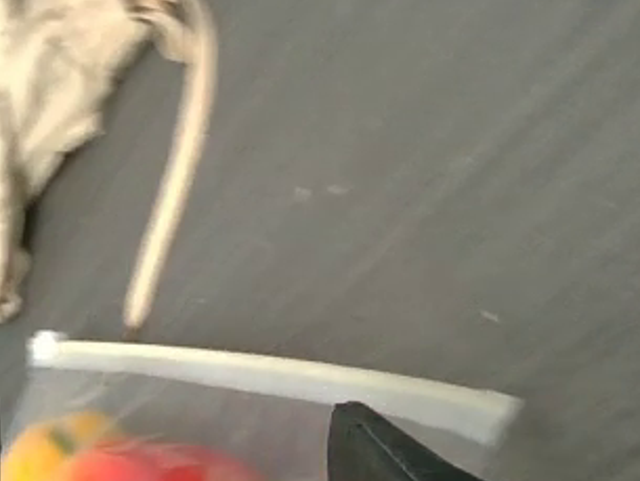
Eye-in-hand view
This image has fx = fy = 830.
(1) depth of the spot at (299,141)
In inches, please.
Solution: The camera is 13.2 inches from the spot at (299,141).
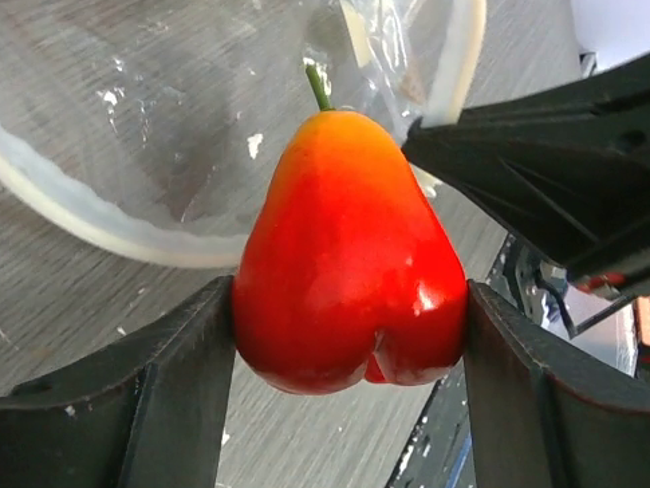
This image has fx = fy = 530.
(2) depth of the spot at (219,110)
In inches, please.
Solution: The camera is 7.4 inches from the spot at (219,110).
